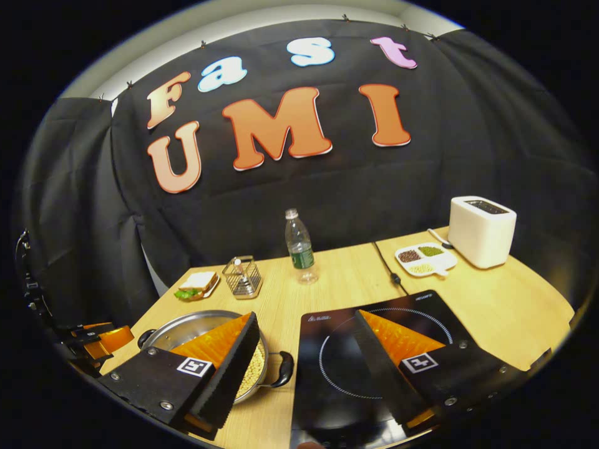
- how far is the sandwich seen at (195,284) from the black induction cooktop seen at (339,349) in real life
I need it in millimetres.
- It comes to 527 mm.
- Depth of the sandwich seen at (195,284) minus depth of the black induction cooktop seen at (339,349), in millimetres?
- 310 mm, approximately.
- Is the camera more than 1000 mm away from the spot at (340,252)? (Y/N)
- N
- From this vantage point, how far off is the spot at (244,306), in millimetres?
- It's roughly 508 mm from the lens.
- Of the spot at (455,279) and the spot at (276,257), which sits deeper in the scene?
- Looks like the spot at (276,257).
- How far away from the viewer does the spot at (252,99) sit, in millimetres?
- 621 mm, roughly.
